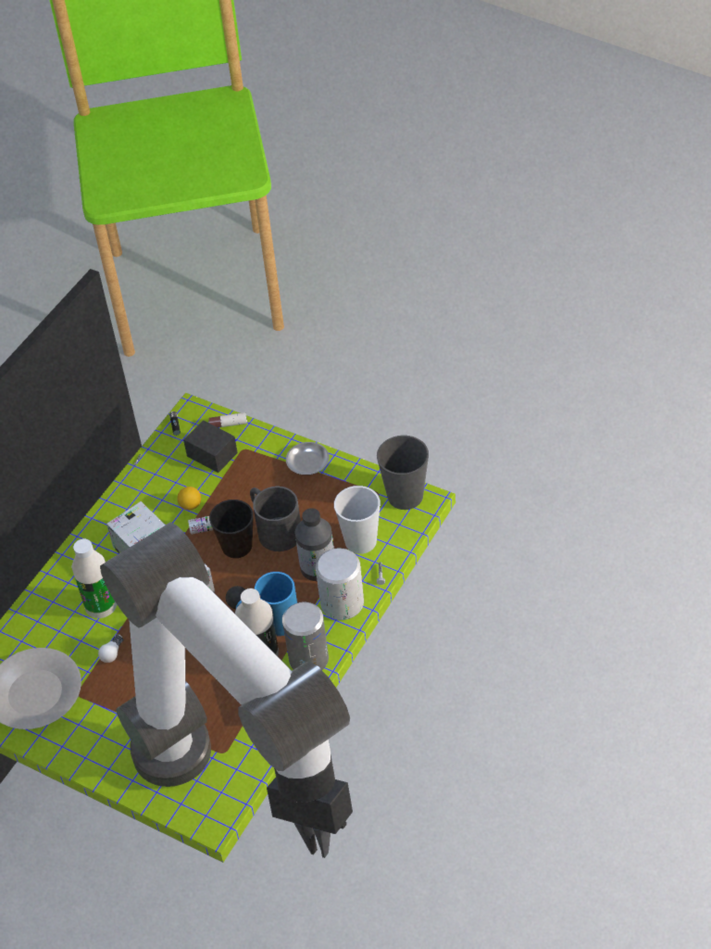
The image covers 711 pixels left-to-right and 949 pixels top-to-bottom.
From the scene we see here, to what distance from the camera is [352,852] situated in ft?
10.525

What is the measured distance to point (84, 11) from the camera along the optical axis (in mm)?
3830

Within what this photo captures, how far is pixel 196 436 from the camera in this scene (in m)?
3.020

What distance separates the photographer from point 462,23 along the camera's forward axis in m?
4.961

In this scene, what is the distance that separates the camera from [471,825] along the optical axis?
322.9 centimetres

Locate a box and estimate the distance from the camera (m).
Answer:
[210, 446], 3.002 m

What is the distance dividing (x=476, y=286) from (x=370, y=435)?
56.3 centimetres

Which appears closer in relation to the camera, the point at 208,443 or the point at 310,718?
the point at 310,718

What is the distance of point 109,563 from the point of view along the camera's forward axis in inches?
82.32

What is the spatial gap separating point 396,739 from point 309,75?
2269 mm

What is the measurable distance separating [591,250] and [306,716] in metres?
2.504

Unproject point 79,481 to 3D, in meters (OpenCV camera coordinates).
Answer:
(-0.541, 0.014, 3.231)

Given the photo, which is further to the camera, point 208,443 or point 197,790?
point 208,443

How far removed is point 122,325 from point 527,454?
1.044 metres

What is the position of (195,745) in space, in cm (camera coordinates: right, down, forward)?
(-25.3, 42.8, 260.9)

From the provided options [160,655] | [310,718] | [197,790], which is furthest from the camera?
[197,790]

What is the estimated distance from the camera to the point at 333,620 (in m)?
2.792

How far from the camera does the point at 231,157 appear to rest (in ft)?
12.761

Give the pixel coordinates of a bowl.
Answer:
(307,458)
